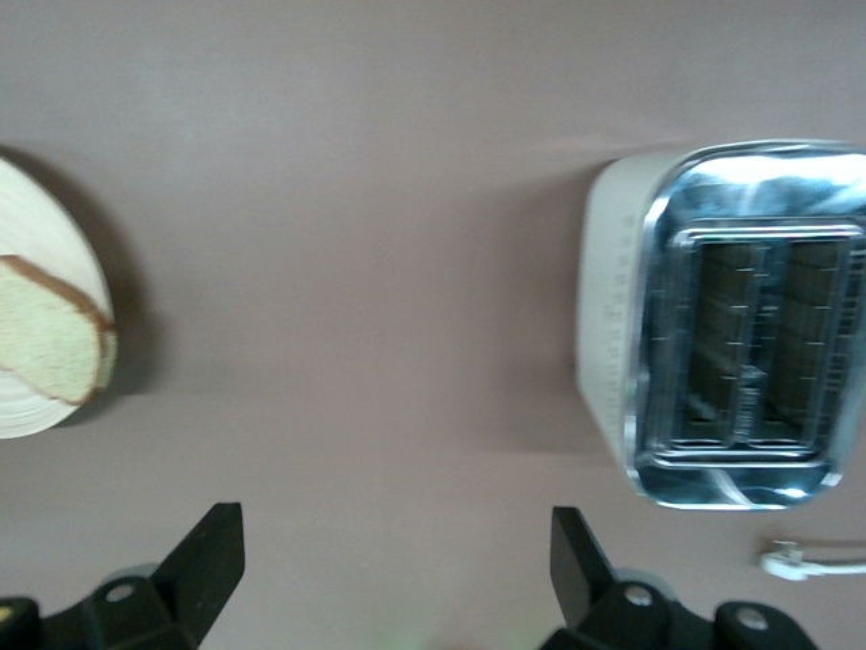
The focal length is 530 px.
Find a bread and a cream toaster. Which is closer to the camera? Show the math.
Bread: pixel (48, 332), depth ≈ 50.8 cm
Cream toaster: pixel (730, 327), depth ≈ 34.6 cm
Comparison: 34.6 < 50.8
Closer: cream toaster
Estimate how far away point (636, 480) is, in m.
0.371
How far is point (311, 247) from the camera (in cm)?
50.7
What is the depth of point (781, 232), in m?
0.312
